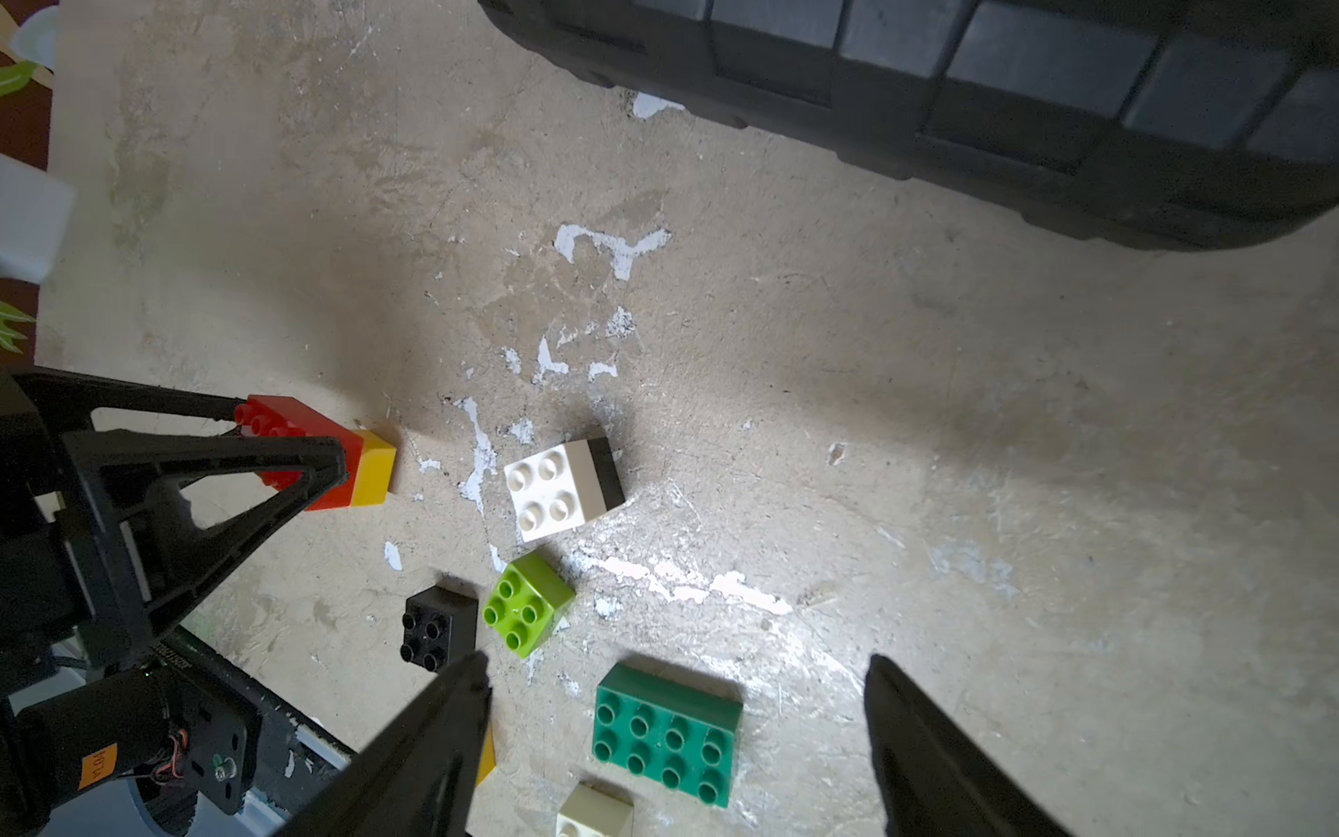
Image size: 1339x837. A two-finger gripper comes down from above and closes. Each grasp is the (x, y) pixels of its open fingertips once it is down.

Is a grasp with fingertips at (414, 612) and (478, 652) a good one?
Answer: Yes

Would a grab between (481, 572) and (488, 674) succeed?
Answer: No

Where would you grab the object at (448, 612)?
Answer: [[396, 598], [506, 641]]

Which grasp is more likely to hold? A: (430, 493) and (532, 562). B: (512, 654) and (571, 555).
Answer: B

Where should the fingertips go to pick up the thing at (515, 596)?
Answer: [[499, 560], [573, 641]]

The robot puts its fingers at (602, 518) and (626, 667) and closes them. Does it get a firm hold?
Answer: No

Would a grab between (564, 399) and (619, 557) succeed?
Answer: Yes

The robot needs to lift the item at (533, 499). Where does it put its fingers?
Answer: [[540, 410], [594, 566]]

